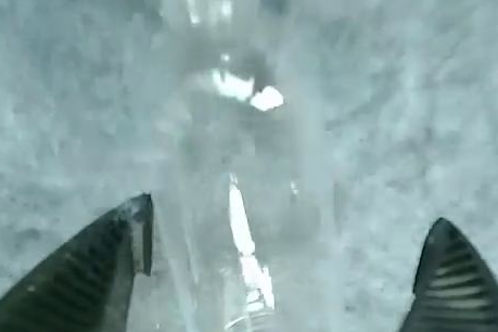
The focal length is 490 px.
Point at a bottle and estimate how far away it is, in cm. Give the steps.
Location: (244, 191)
Endpoints: (158, 170), (319, 153)
Size in the image = √((319 - 158)² + (170 - 153)²) = 162 px
Real size ≈ 4.4 cm
Depth = focal length × real size / size in the image = 490 × 4.4 / 162 = 13.3 cm
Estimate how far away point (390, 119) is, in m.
0.129
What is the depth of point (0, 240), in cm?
14.4
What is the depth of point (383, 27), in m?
0.121
